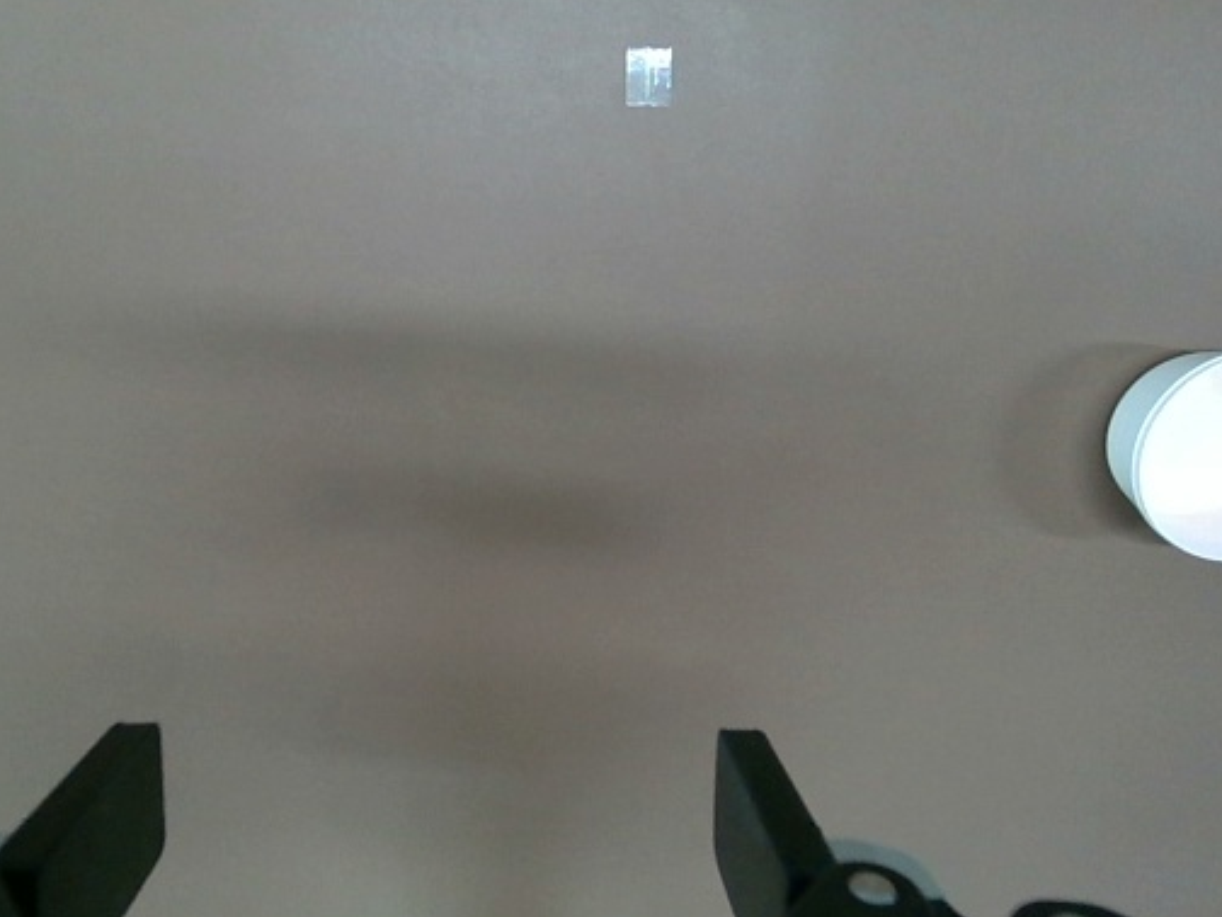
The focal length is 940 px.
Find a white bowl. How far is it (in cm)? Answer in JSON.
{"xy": [1198, 454], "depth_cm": 52.9}
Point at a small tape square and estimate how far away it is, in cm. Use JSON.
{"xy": [648, 76], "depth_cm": 50.2}
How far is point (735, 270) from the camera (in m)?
0.528
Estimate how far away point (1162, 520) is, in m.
0.527
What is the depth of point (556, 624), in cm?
58.3
